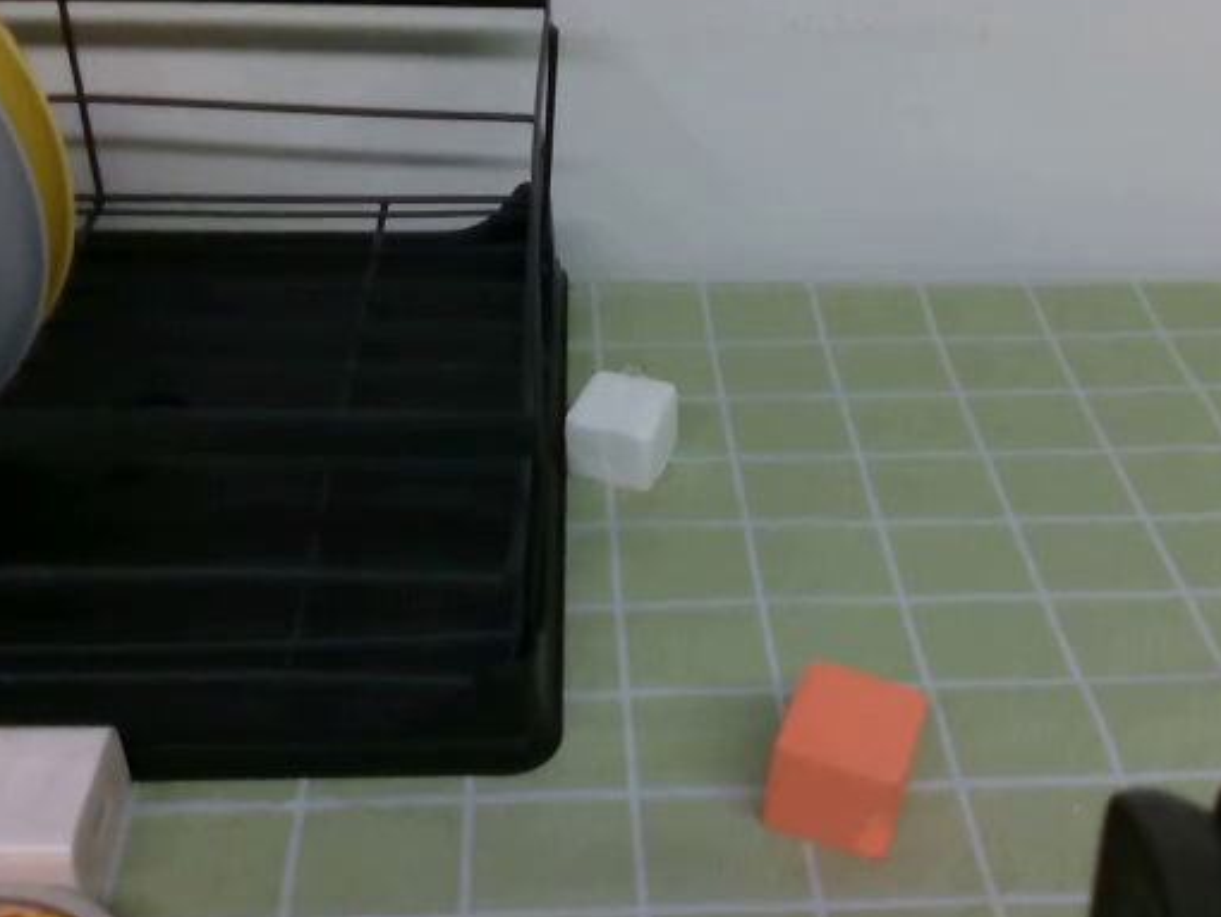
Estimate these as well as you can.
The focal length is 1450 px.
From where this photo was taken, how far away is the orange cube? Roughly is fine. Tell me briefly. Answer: I'd estimate 40 cm.
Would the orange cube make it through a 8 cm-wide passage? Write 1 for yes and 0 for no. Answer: 1
